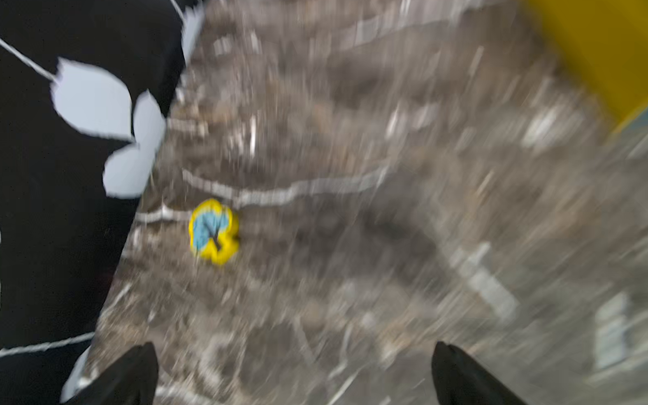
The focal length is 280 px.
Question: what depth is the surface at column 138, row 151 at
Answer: Approx. 34.5 cm.

